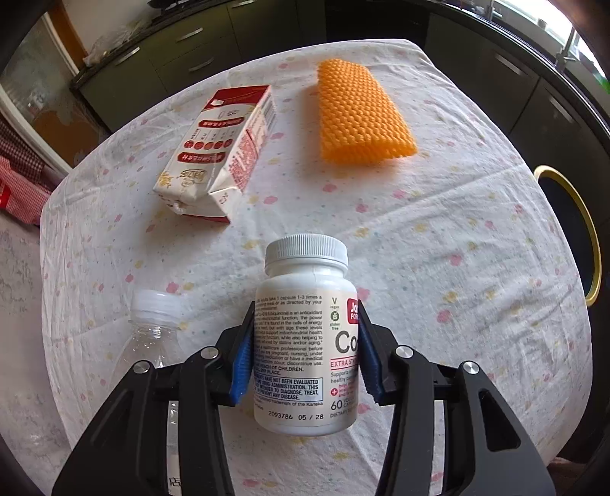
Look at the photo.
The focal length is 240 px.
Q1. Can you tell how far pixel x=409, y=165 is from the camera in meters? Reply in plain English.
A1. From the viewpoint of this photo, pixel x=409, y=165 is 0.159 m away.

Q2. Judging from the image, how far is pixel x=368, y=298 from pixel x=491, y=234 in meters? Reply in plain English.
A2. Going straight from pixel x=368, y=298 to pixel x=491, y=234 covers 0.111 m.

Q3. ok so pixel x=214, y=333 and pixel x=260, y=363, which one is further away from the camera in this shot
Reply in plain English.
A3. Ranking pixel x=214, y=333 and pixel x=260, y=363 by depth, the farther comes out as pixel x=214, y=333.

Q4. Pixel x=419, y=105 vs pixel x=491, y=234, which is nearer the lens? Reply in plain English.
A4. For pixel x=419, y=105 versus pixel x=491, y=234, closer to the camera is pixel x=491, y=234.

